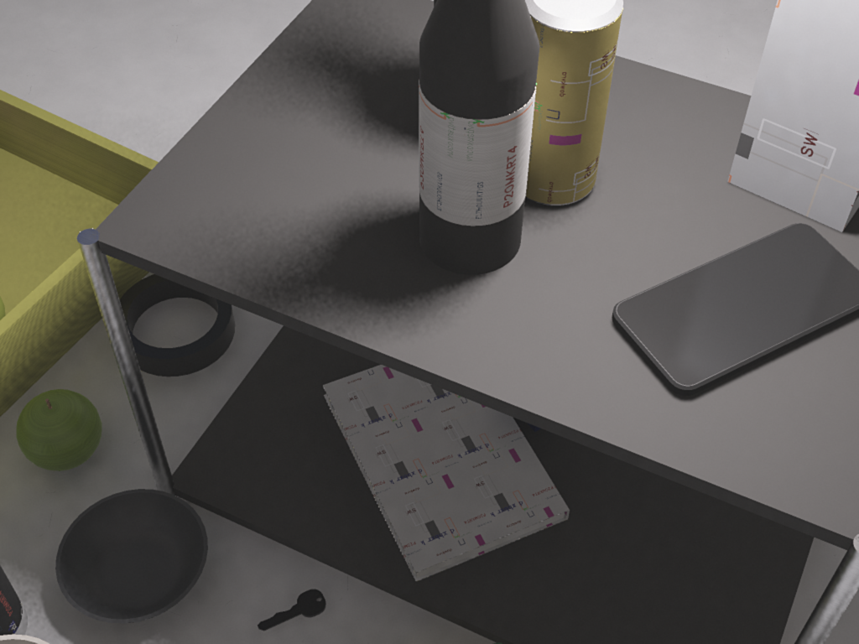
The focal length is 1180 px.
The distance from the camera to the phone at x=740, y=308 is 64.8 cm.
The distance from the camera to the key at x=302, y=607 is 84.3 cm.
The distance from the camera to pixel x=665, y=305 is 64.8 cm.
The distance from the camera to pixel x=783, y=277 is 66.3 cm.
The distance from the camera to the book at x=442, y=468 is 89.3 cm.
The distance from the camera to pixel x=380, y=339 is 64.2 cm.
The distance between the camera and pixel x=736, y=81 comes out to 123.1 cm.
Pixel x=689, y=520 is at a depth of 88.2 cm.
